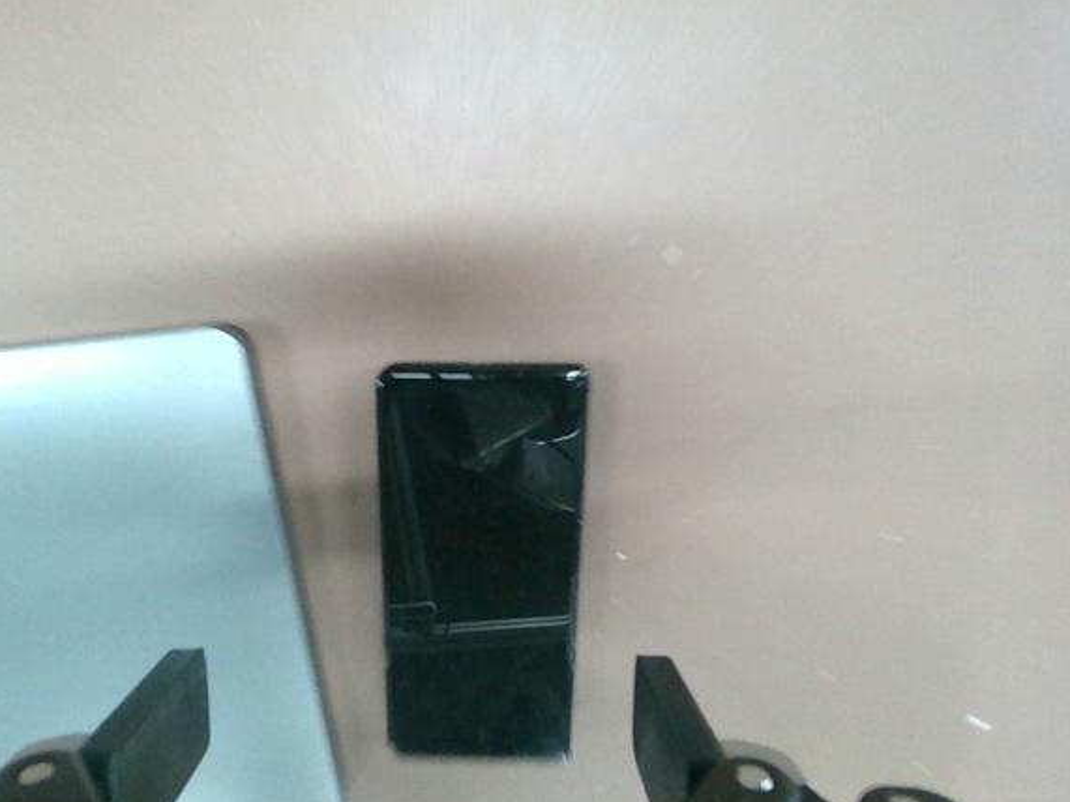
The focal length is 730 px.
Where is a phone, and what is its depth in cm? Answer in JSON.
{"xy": [484, 553], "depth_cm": 25.2}
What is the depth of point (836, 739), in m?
0.288
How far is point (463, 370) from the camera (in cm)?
23.4
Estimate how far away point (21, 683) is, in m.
0.270
